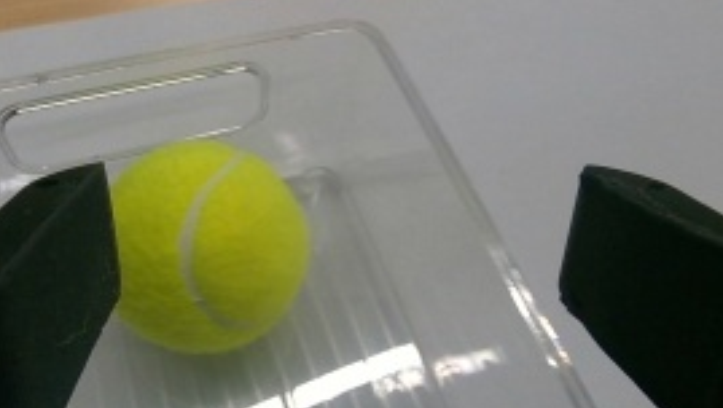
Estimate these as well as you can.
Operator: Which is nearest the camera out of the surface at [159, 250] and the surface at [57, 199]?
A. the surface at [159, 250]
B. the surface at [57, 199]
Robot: B
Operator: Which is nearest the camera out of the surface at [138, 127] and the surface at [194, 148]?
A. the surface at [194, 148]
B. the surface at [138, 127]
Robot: A
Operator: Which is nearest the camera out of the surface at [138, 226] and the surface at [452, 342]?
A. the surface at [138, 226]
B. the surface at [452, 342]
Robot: A
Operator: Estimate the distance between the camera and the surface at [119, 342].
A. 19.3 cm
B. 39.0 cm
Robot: A
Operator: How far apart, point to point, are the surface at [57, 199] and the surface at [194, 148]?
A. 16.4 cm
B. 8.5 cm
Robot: B
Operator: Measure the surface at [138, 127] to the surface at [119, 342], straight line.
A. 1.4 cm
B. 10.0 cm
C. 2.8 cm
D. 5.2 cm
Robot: B
